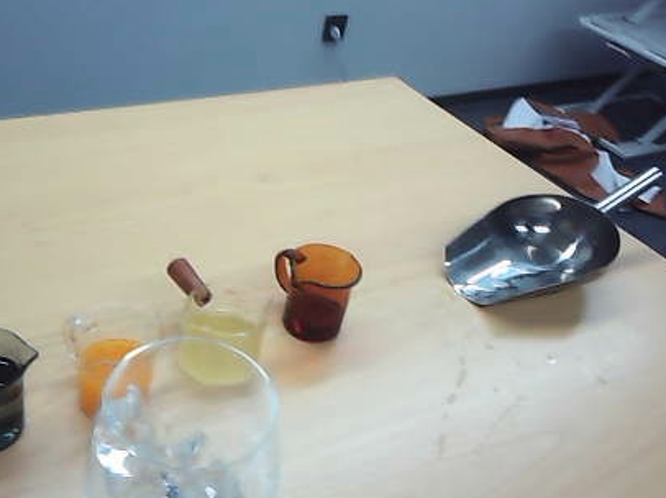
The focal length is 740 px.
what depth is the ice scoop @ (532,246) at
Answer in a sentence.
Along the camera's viewing axis, the ice scoop @ (532,246) is 73.4 cm out.

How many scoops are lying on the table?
Just one

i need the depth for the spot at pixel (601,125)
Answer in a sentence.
The spot at pixel (601,125) has a depth from the camera of 298.6 cm.

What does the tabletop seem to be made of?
It seems to be made of light-coloured wood.

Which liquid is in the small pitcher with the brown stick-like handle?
A pale yellow liquid

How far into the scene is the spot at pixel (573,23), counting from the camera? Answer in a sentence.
The range from the camera to the spot at pixel (573,23) is 303.3 cm.

